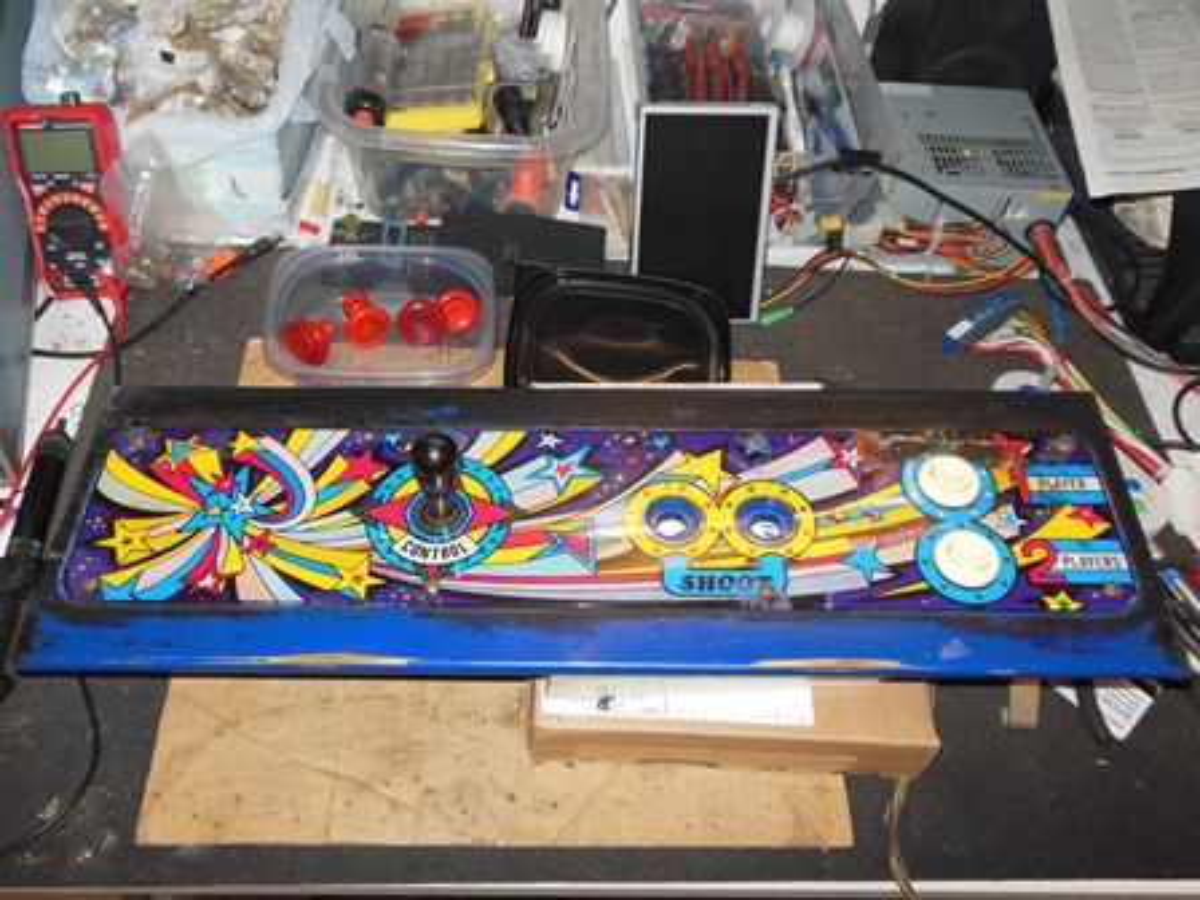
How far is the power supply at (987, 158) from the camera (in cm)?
89.1
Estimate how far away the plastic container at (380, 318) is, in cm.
80.0
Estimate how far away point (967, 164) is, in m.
0.848
